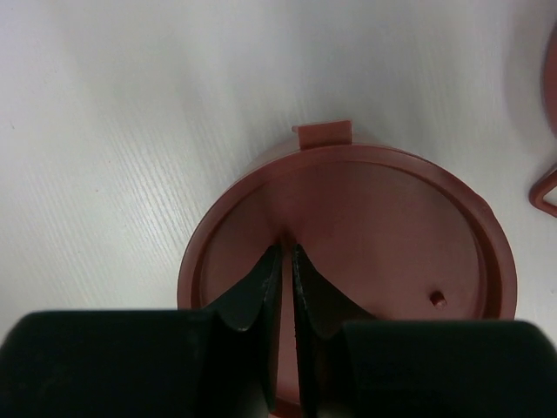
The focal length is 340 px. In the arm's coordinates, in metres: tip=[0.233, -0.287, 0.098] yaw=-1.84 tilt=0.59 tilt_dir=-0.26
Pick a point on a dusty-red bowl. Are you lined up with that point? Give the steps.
Dusty-red bowl: at (392, 218)
Spot straight below the gripper: (287, 201)
Offset right in the image ~ 0.043 m
Offset up in the image ~ 0.018 m, after correcting for the viewing angle (in raw pixels, the point is below the landing spot)
Image right, in the arm's axes = (cos(yaw), sin(yaw)) = (cos(-1.84), sin(-1.84)) = (-0.266, -0.964)
Image up, in the arm's axes = (-sin(yaw), cos(yaw)) = (0.964, -0.266)
Move = offset right * image right + offset up * image up = 0.043 * (-0.266, -0.964) + 0.018 * (0.964, -0.266) = (0.006, -0.046) m
Goal = tip + move = (0.233, -0.287) + (0.006, -0.046) = (0.239, -0.333) m
Length of the move = sqrt(0.006**2 + (-0.046)**2) = 0.046 m
Lined up (within 0.02 m)? 0.046 >= 0.02, so no
